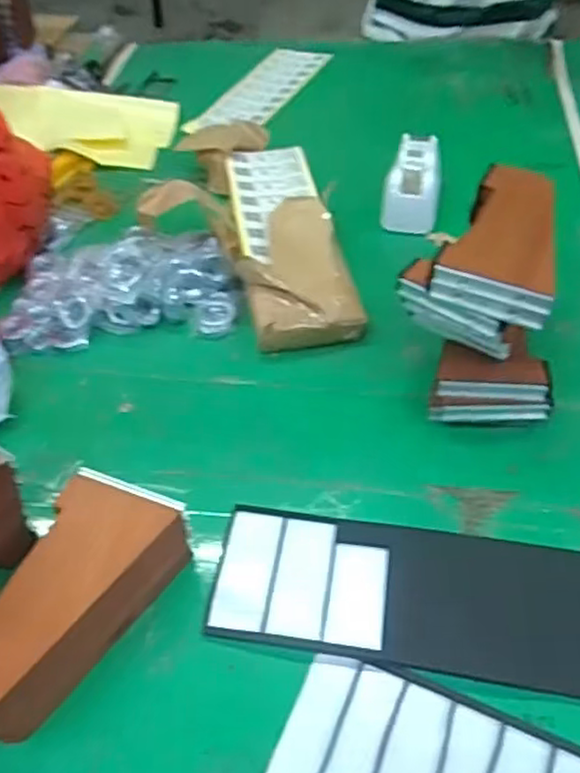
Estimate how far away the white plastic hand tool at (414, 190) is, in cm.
74.3
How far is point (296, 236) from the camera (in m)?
0.676
